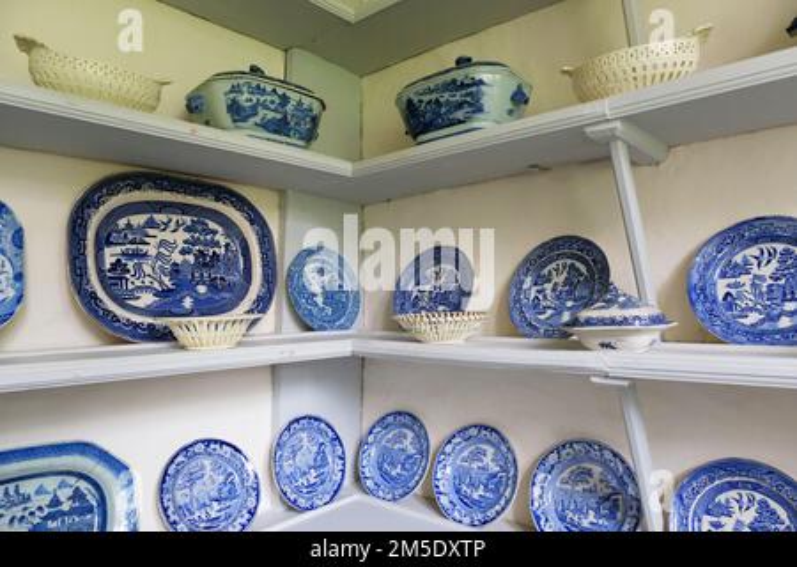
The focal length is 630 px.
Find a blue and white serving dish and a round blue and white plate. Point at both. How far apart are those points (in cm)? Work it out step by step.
Blue and white serving dish: at (167, 254), depth ~ 139.2 cm
Round blue and white plate: at (585, 489), depth ~ 130.0 cm
Gap in the image plane ~ 103.0 cm
Depth gap = 139.2 - 130.0 = 9.2 cm
Straight-line distance = sqrt(gap in the image plane**2 + depth gap**2) = sqrt(103.0**2 + 9.2**2) = 103.4 cm
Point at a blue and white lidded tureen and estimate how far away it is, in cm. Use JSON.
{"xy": [257, 107], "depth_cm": 128.8}
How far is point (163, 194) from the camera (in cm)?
140.5
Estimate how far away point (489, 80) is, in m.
1.240
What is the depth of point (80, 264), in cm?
126.8
